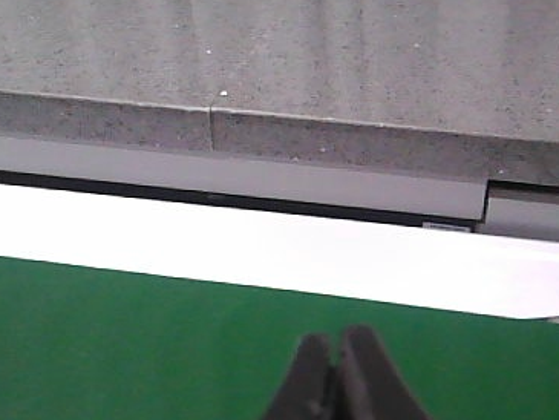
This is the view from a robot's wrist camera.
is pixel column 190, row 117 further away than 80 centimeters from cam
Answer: no
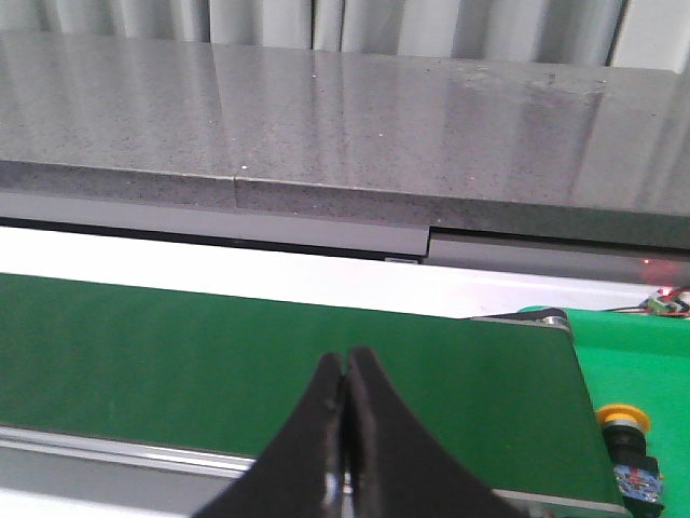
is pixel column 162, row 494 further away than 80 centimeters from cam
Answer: no
